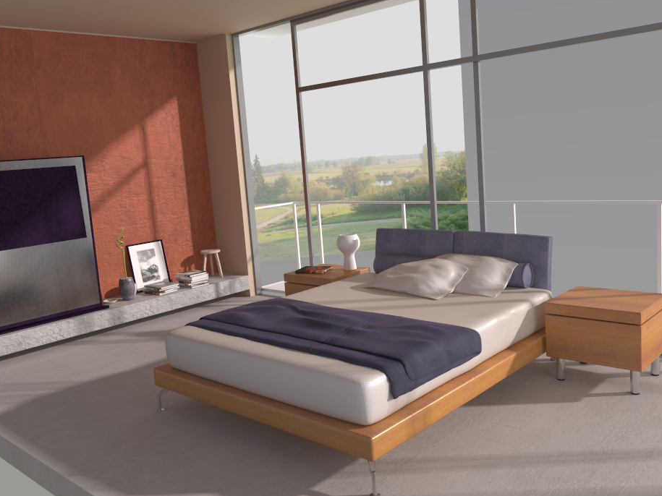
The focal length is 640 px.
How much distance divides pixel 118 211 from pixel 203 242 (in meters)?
1.23

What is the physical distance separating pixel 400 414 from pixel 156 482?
1376 mm

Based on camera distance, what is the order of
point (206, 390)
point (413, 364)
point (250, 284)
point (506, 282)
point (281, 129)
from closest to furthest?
point (413, 364)
point (206, 390)
point (506, 282)
point (250, 284)
point (281, 129)

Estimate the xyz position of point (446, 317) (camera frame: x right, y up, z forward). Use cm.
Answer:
(76, -45, 423)

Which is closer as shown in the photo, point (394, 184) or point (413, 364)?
point (413, 364)

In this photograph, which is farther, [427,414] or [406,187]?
[406,187]

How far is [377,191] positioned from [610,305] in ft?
69.3

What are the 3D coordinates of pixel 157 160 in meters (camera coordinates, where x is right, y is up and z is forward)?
(-2.05, 1.04, 7.55)

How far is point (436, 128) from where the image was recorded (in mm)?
25152

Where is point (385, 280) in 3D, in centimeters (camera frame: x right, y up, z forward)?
(44, -26, 513)

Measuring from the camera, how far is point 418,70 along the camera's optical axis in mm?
5933

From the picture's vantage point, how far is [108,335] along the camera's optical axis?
21.7ft

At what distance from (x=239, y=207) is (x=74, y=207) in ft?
6.64

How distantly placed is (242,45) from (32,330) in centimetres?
1958

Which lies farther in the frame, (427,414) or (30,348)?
(30,348)

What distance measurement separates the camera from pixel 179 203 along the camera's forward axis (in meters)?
7.80

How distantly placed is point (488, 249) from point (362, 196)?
2004 centimetres

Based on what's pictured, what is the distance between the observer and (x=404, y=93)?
24.8 metres

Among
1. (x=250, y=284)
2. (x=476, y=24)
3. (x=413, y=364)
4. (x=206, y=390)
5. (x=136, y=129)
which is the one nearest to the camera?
(x=413, y=364)

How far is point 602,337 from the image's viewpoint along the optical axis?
4199 millimetres

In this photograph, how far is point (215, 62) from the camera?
7687 mm

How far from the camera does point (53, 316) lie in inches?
246

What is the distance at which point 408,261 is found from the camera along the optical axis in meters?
5.52
